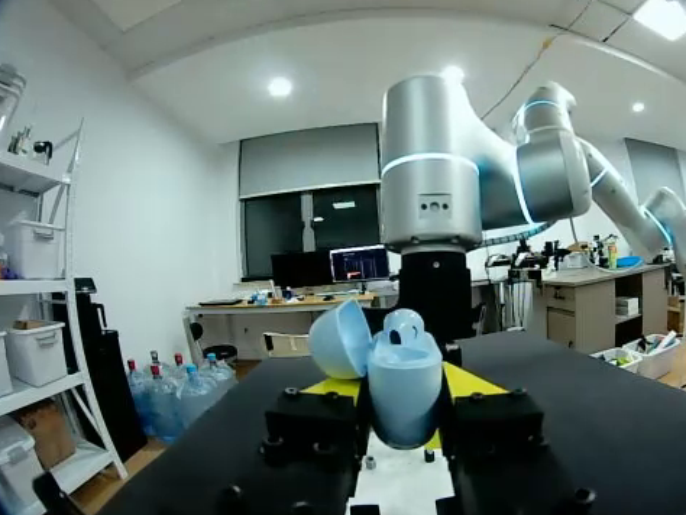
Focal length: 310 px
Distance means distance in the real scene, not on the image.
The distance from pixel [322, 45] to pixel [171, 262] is 206 centimetres.
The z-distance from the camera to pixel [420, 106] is 26 centimetres.
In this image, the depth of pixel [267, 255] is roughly 327 centimetres.
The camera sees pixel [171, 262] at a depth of 235 centimetres.
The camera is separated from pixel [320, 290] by 277 centimetres.
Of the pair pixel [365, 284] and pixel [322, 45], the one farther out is pixel [365, 284].
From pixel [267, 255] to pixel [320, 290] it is 86 centimetres.
